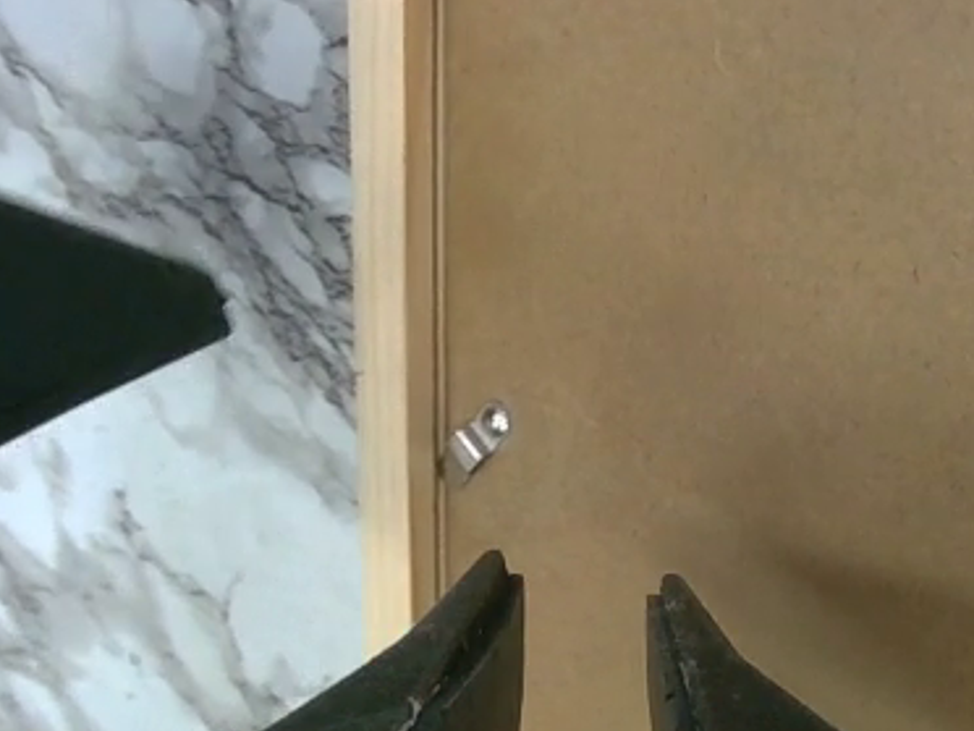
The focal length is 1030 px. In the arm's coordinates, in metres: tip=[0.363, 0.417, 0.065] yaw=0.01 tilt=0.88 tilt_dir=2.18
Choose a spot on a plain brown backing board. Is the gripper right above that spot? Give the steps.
Plain brown backing board: pixel (946, 265)
Where the gripper would land: (701, 546)
Gap right in the picture: about 0.041 m
Gap up in the picture: about 0.047 m
Picture right, in the arm's axes = (cos(yaw), sin(yaw)) = (cos(0.01), sin(0.01)) = (1.000, 0.010)
Picture up, in the arm's axes = (-sin(yaw), cos(yaw)) = (-0.010, 1.000)
Move = gap right * picture right + gap up * picture up = 0.041 * (1.000, 0.010) + 0.047 * (-0.010, 1.000) = (0.041, 0.047) m
Target = tip + move = (0.363, 0.417) + (0.041, 0.047) = (0.404, 0.464) m
Length of the move = sqrt(0.041^2 + 0.047^2) = 0.062 m
Lined up (within 0.02 m)? 0.062 >= 0.02, so no
